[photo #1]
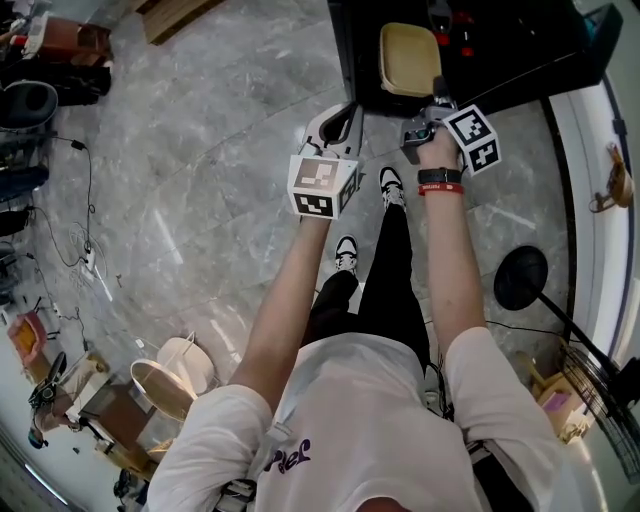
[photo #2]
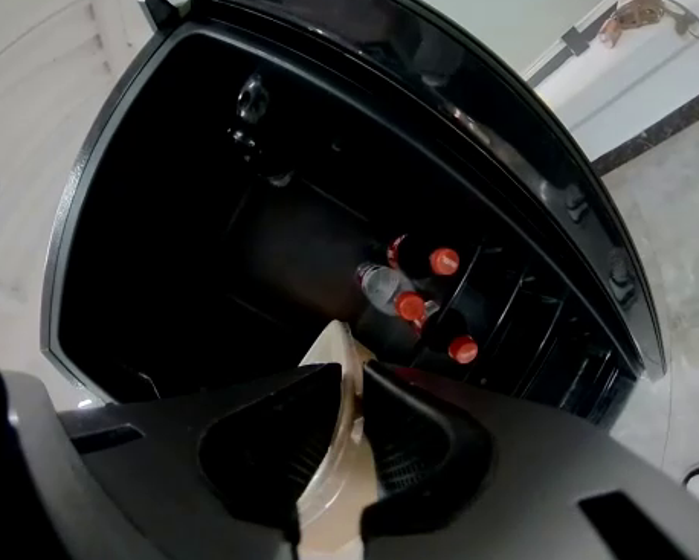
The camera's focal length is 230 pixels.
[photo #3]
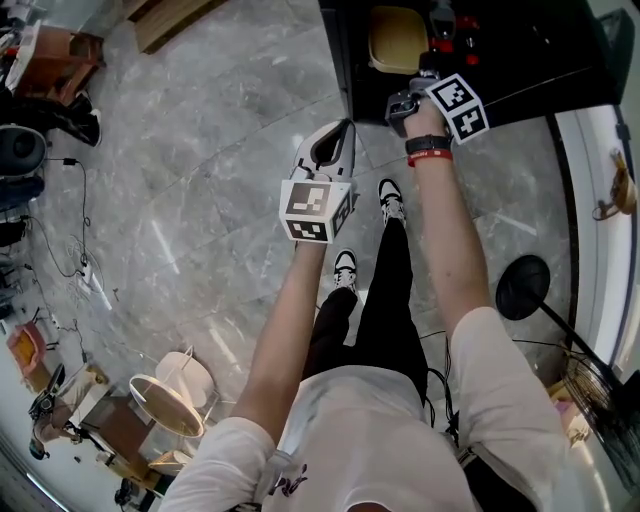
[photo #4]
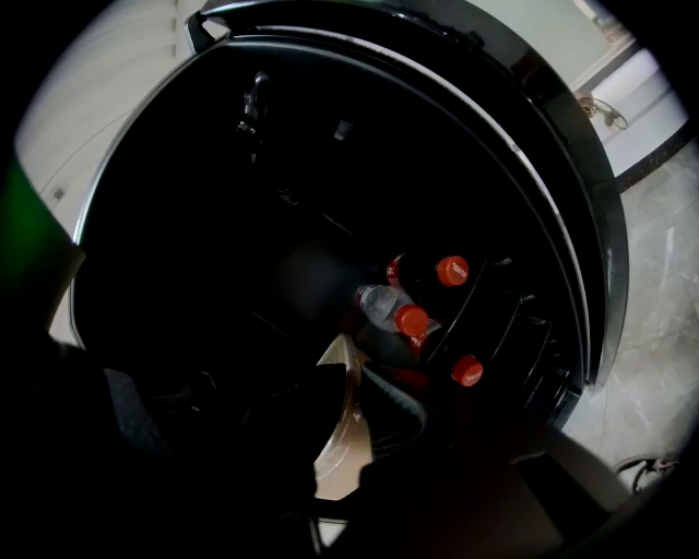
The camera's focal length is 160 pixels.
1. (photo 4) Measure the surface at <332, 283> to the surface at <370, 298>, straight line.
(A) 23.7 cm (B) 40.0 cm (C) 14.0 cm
(C)
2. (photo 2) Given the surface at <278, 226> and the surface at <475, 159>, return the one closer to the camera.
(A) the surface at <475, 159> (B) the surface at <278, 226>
(A)
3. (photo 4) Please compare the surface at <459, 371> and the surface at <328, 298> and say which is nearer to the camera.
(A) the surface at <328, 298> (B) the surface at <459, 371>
(B)
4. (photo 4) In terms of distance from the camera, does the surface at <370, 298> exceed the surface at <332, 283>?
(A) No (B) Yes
(A)
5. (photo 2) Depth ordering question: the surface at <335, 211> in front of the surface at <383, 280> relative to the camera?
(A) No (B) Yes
(A)
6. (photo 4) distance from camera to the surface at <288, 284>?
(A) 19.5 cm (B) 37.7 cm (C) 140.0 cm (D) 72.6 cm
(B)
